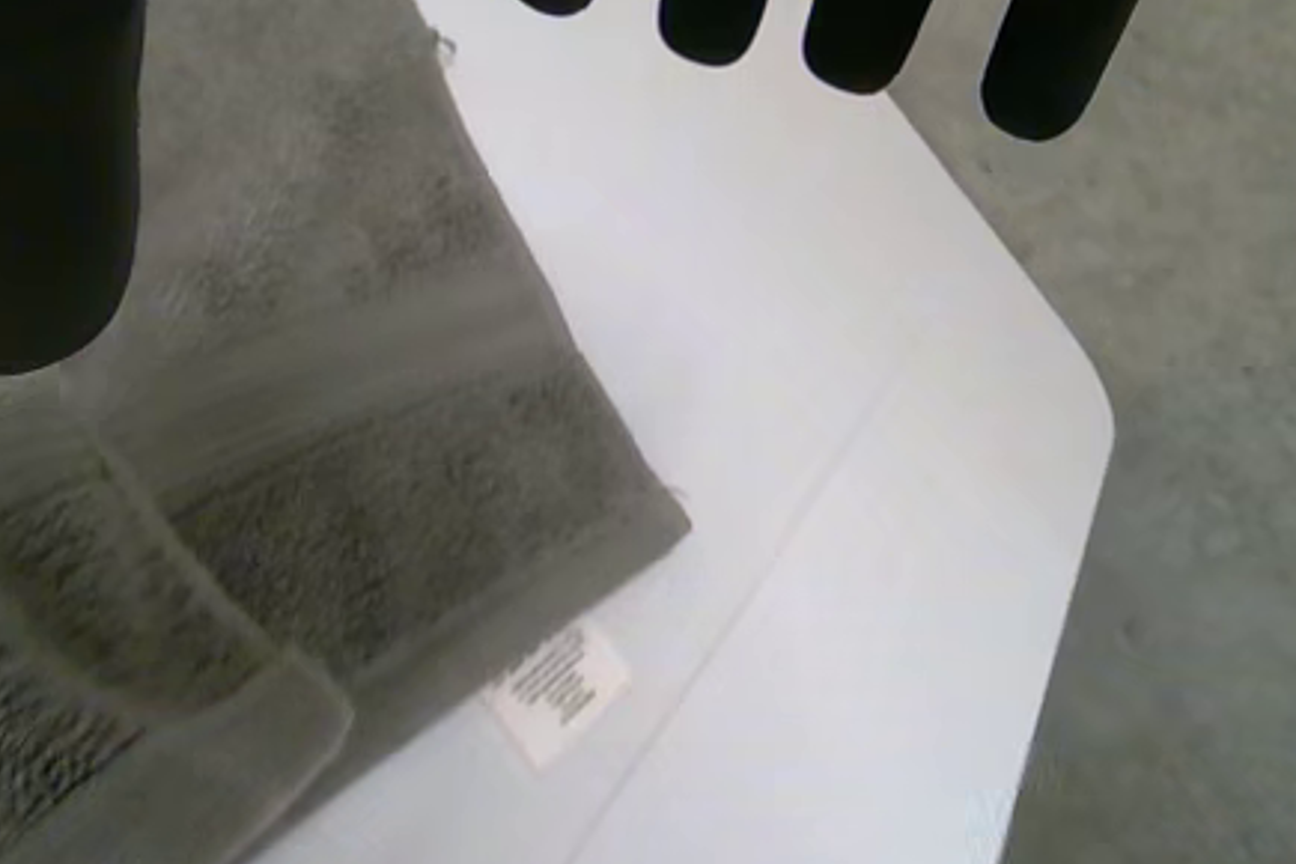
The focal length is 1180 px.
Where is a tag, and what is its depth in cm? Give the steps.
Position in the image: (558, 695)
Edge pixels: (528, 656), (587, 722)
Apparent size = √((587 − 528)² + (722 − 656)²) = 89 px
Physical size ≈ 2.3 cm
Distance from the camera = focal length × physical size ÷ apparent size = 1180 × 2.3 ÷ 89 = 30.5 cm
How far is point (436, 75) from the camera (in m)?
0.389
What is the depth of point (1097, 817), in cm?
78.0
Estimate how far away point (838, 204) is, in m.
0.546
